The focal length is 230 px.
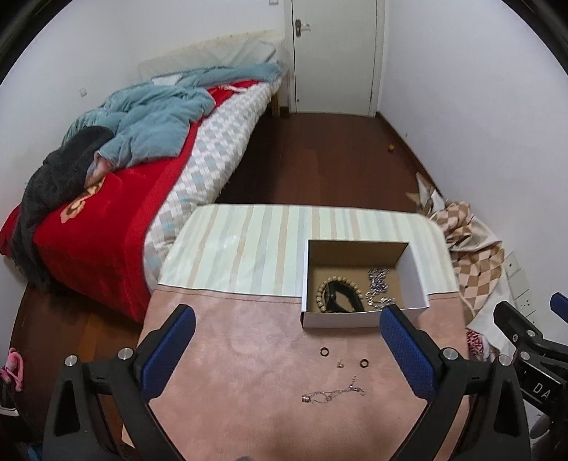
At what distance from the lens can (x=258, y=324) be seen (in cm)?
32.6

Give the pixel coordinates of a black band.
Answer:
(338, 297)

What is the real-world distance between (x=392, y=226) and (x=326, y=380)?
33.5cm

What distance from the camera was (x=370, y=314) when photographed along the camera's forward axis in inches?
10.41

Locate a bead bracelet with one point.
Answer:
(320, 292)

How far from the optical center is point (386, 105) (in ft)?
5.80

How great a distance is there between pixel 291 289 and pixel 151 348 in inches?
12.20

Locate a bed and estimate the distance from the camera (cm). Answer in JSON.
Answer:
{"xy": [138, 170], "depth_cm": 57.0}

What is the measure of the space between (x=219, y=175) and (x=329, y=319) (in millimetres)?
508

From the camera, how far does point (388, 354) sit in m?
0.28

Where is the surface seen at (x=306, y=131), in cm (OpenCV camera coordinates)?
(19.0, -84.3, 179.1)

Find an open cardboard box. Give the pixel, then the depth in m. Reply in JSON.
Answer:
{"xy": [342, 318], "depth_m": 0.278}

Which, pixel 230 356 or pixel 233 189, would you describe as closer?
pixel 230 356

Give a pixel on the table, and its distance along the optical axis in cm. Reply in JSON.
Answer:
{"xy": [248, 244], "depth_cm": 43.1}

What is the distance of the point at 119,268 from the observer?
1.330ft

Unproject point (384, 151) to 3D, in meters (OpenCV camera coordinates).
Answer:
(0.774, -0.626, 1.557)

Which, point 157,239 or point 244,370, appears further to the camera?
point 157,239

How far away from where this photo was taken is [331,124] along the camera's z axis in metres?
1.91

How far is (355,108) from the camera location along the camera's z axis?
6.691ft

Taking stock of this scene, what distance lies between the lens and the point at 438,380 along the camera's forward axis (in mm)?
51

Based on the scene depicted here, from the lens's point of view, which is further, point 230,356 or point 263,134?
point 263,134

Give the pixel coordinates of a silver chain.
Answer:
[377, 288]

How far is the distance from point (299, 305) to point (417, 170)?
1481 millimetres
